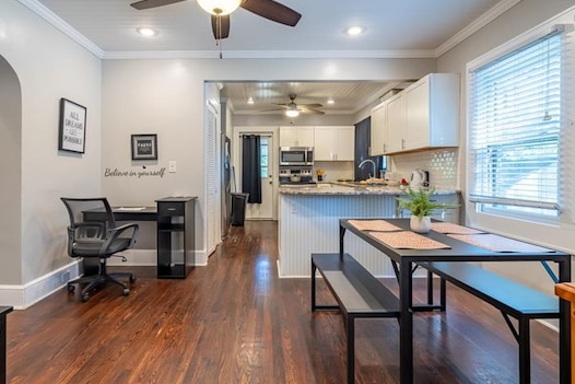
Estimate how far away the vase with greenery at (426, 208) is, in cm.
196.7
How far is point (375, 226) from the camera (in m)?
2.194
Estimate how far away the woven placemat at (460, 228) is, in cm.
208.0
